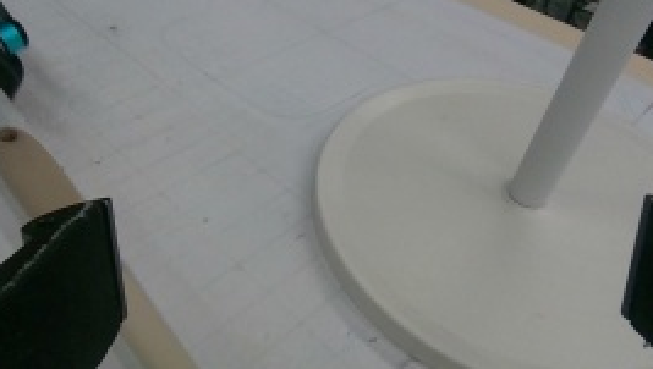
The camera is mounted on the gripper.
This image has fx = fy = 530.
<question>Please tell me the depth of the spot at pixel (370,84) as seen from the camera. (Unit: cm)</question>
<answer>34.1 cm</answer>
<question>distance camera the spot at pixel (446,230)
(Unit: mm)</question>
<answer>238 mm</answer>
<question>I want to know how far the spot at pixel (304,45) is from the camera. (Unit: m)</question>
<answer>0.370 m</answer>
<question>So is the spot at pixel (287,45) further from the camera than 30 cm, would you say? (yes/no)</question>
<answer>yes</answer>
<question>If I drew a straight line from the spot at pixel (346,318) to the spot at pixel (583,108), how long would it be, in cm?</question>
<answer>12.8 cm</answer>
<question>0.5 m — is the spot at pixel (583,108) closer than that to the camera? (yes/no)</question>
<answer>yes</answer>
